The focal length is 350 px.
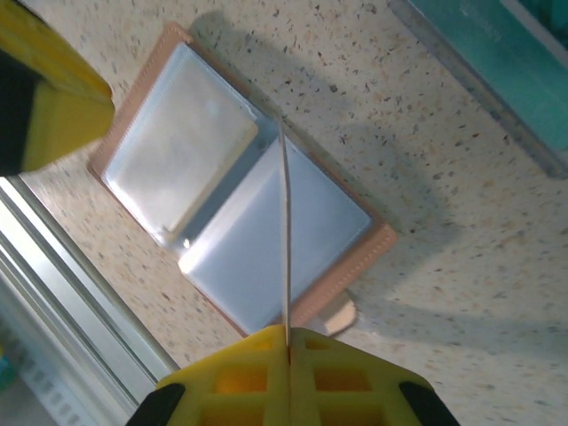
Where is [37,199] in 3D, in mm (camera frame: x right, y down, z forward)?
(-174, -12, 241)

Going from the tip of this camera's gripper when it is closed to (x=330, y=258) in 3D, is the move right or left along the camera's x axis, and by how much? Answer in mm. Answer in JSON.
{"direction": "right", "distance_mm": 21}

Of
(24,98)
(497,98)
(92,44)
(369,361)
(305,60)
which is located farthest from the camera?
(92,44)

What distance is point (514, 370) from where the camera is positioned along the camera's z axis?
161 millimetres

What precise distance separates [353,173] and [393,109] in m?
0.03

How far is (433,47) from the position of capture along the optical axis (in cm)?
14.6

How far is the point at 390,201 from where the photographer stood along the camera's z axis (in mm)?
165

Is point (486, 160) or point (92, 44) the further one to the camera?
point (92, 44)

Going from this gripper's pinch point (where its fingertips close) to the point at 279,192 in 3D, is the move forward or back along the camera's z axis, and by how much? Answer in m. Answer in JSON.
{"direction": "forward", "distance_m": 0.076}

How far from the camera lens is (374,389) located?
6.2 centimetres

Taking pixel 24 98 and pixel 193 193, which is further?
pixel 193 193

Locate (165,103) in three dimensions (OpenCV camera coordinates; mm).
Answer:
(-63, -59, 182)

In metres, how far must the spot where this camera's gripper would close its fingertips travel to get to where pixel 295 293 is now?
0.09

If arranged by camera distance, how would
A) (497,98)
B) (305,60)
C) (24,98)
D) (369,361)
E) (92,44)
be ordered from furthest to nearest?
(92,44) → (305,60) → (497,98) → (24,98) → (369,361)

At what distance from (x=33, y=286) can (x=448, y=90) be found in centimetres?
29.9

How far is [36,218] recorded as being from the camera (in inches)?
9.63

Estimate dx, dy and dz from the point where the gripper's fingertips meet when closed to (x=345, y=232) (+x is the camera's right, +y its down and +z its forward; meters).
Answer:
(0.027, -0.027, 0.071)

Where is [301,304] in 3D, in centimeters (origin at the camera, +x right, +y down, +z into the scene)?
(0.8, 4.6, 18.0)

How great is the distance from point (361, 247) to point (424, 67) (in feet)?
0.28

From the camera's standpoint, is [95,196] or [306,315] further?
[95,196]

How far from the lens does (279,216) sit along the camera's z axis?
0.17 metres

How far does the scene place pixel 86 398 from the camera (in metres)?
0.26

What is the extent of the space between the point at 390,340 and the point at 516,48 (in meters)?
0.14

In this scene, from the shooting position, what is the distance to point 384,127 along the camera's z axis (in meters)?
0.16

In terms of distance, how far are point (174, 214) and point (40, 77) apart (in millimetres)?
96

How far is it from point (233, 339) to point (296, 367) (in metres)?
0.15

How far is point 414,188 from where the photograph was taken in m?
0.16
